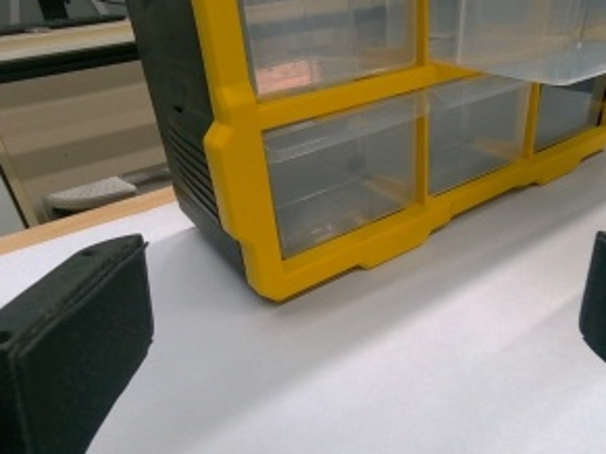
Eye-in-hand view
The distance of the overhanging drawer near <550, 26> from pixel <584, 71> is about 0.027 meters.
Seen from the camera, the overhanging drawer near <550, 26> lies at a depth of 0.209 meters.
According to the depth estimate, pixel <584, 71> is 0.211 meters from the camera.
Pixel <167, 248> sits 0.356 meters from the camera.
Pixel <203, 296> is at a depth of 0.294 meters.
